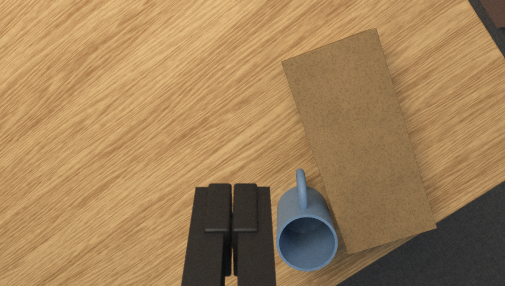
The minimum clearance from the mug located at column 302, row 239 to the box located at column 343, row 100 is 0.5 centimetres.
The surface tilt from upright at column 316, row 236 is 0 degrees.
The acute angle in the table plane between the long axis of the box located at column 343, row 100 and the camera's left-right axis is 70 degrees.
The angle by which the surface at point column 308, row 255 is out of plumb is 0 degrees.
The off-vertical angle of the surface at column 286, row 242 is 0 degrees.
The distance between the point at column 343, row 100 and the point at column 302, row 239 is 18.9 centimetres.
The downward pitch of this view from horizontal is 78 degrees.
